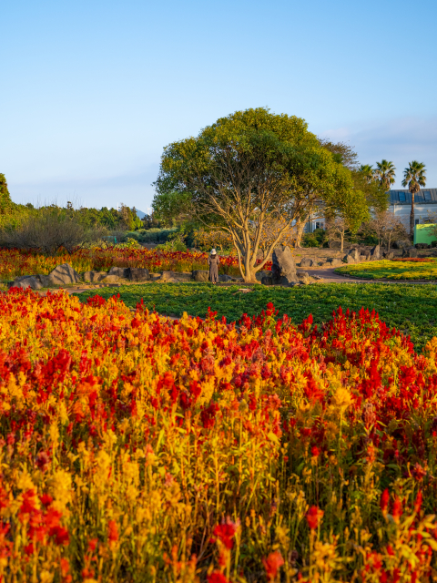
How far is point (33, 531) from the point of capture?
168 centimetres

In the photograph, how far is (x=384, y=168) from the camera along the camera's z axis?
5447 cm

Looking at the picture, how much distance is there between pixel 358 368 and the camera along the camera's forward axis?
4.35m

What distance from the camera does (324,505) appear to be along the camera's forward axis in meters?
2.47

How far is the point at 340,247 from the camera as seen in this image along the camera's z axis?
42375 mm

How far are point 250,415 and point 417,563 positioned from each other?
3.53 feet

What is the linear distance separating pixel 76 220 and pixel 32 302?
14.4 m

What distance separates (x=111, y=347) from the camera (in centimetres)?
466

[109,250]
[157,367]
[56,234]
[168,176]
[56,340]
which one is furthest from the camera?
[109,250]

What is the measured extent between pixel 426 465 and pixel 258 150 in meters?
14.5

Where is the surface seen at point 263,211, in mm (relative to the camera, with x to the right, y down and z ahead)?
(1781, -3148, 16906)

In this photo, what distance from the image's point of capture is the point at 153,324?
5.70 metres

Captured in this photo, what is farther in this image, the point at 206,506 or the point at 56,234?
the point at 56,234

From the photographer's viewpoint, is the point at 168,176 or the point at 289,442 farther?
the point at 168,176

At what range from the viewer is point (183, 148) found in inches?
622

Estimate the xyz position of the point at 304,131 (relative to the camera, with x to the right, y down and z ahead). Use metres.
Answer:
(3.36, -6.23, 16.69)

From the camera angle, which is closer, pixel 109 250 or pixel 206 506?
pixel 206 506

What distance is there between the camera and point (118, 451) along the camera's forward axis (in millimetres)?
2730

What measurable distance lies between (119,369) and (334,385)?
2010 millimetres

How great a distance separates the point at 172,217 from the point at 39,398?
15516 millimetres

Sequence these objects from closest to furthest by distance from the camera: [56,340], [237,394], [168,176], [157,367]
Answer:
[237,394], [157,367], [56,340], [168,176]

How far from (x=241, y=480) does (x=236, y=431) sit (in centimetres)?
48

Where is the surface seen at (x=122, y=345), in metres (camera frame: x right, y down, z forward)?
(-1.02, 0.57, 4.53)
